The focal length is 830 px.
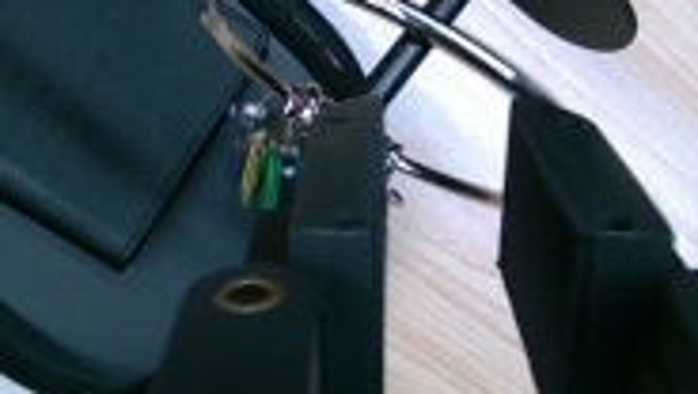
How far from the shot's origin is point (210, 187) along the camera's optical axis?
0.977 ft

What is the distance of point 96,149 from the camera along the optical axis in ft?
0.93

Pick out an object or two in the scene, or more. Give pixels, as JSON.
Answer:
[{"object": "metal key ring", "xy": [369, 1]}]

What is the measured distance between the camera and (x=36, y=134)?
280 mm

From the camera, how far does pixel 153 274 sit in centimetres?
29.5

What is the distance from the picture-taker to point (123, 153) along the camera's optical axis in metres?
0.28

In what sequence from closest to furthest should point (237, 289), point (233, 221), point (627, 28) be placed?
1. point (237, 289)
2. point (627, 28)
3. point (233, 221)

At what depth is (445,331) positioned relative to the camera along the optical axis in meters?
0.31

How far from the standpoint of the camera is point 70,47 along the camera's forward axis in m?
0.28

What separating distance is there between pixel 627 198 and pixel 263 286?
0.122 ft

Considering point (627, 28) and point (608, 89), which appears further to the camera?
point (608, 89)

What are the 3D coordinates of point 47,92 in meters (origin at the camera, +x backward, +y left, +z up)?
(-0.281, 0.102, 0.036)

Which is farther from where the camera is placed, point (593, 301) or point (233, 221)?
point (233, 221)

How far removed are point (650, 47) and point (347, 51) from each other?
125mm

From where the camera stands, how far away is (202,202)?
0.30m

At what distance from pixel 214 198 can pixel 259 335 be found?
0.768 feet

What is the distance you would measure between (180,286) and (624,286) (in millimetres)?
236

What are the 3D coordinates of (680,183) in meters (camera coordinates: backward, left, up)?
(-0.327, -0.133, 0.006)
